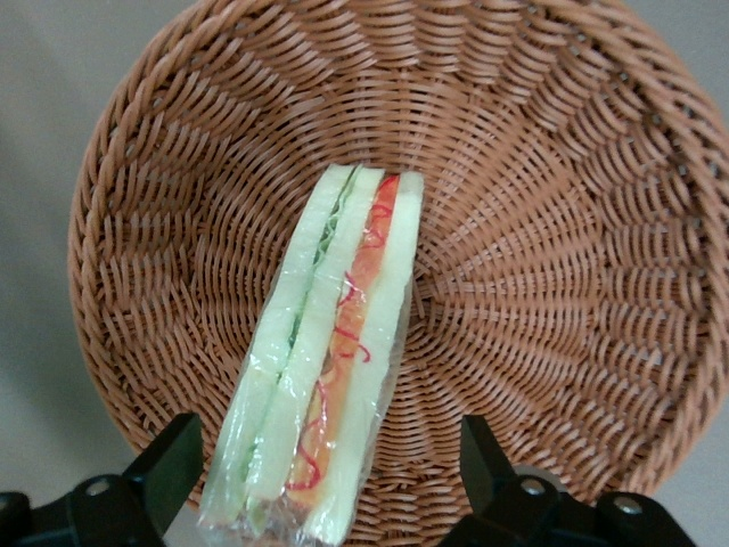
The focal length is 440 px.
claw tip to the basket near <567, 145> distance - 16.0 cm
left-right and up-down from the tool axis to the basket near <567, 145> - 10.5 cm to the right, 10.6 cm up
